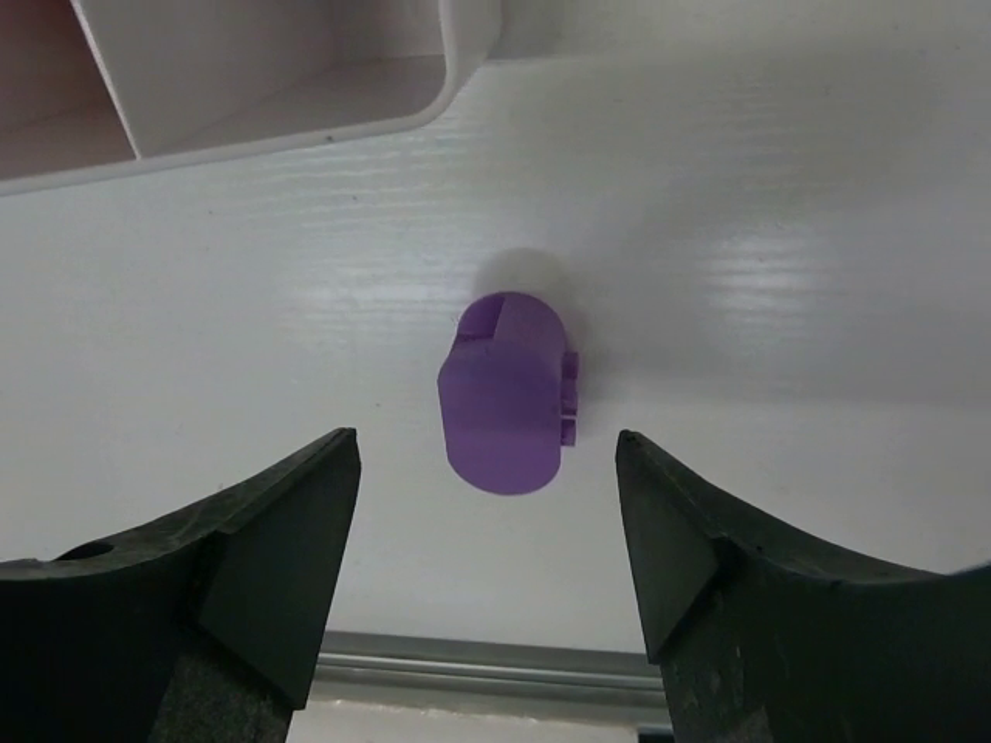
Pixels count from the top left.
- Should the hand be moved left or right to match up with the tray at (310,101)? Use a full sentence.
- Horizontally, the tray at (310,101) is offset from the gripper to the left.
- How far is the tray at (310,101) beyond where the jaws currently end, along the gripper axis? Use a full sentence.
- For the fingertips to be even with the tray at (310,101), the arm must advance 3.7 cm.
